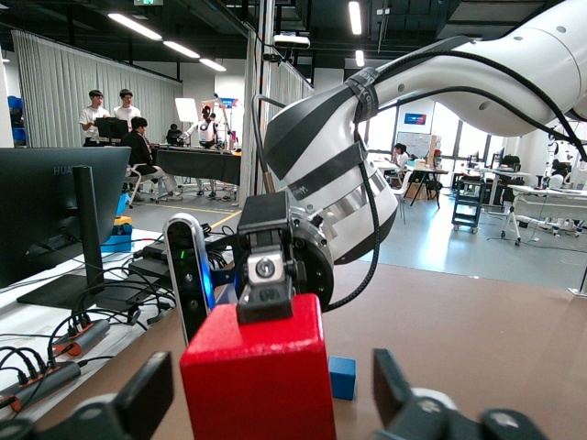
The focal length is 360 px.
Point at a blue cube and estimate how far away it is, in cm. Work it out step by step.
Position in the image: (341, 378)
Edge pixels: (342, 357), (342, 399)
Span in pixels = 399 − 357 = 42 px
Actual span ≈ 7.2 cm
Distance = focal length × actual span ÷ span in pixels = 360 × 7.2 ÷ 42 = 61.7 cm
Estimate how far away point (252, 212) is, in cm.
23.6
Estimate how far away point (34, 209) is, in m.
0.818
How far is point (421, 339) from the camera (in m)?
0.864
